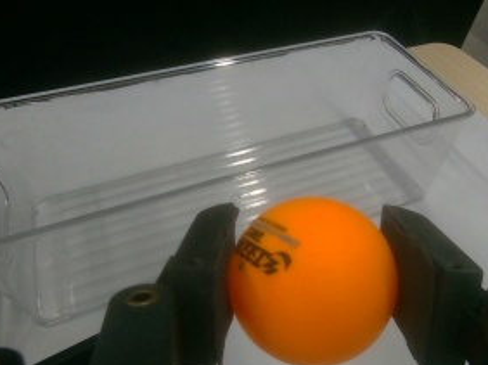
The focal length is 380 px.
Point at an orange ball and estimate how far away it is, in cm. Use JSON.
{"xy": [312, 277], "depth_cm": 6.3}
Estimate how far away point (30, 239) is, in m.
0.145
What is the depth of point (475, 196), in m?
0.264
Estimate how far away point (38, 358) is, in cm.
18.5
